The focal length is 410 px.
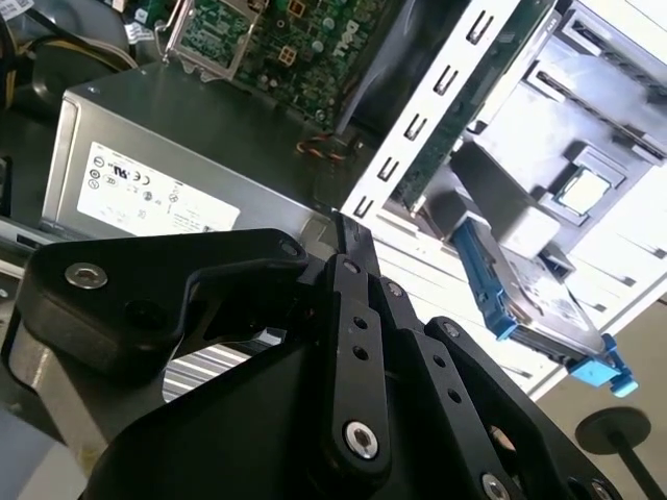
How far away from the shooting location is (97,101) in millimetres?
193

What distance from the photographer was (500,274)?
0.302m

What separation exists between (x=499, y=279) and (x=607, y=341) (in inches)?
3.91

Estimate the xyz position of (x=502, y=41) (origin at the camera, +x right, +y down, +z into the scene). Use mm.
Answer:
(110, -135, 265)

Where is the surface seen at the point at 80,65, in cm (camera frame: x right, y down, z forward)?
(-19.8, -14.5, 32.0)

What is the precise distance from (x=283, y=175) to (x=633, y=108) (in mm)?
295

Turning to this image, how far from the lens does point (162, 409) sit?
61 millimetres

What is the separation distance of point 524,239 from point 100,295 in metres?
0.228

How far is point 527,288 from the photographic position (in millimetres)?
305

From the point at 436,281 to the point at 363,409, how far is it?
380 mm

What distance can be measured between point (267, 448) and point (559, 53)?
356mm

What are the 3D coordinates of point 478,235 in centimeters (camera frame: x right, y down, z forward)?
(12.1, -1.1, 34.0)

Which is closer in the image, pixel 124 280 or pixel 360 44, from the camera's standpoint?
pixel 124 280

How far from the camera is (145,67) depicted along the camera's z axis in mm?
260

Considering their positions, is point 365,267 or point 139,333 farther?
point 365,267

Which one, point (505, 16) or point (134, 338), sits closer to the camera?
point (134, 338)

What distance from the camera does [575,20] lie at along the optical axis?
28.1cm

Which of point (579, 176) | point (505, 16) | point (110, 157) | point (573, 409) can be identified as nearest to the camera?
point (505, 16)

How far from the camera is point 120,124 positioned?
19.6 centimetres

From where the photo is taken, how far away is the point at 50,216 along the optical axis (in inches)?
8.74

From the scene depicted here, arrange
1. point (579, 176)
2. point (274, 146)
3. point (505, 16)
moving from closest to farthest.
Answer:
point (505, 16) → point (274, 146) → point (579, 176)

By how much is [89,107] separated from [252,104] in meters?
0.138

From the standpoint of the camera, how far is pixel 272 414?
68mm
